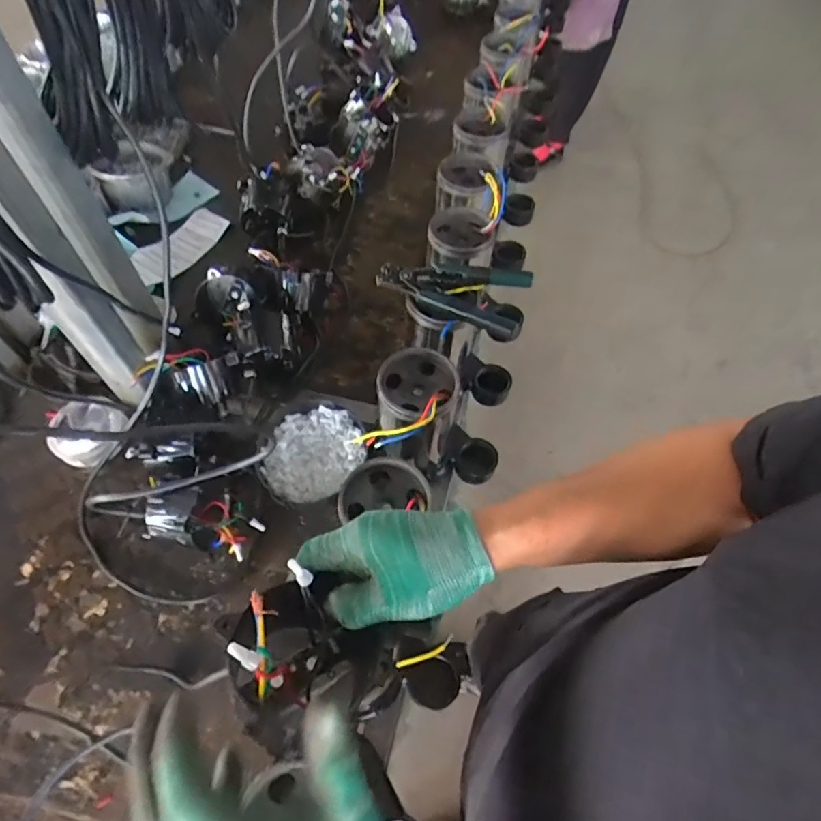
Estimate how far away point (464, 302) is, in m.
0.609
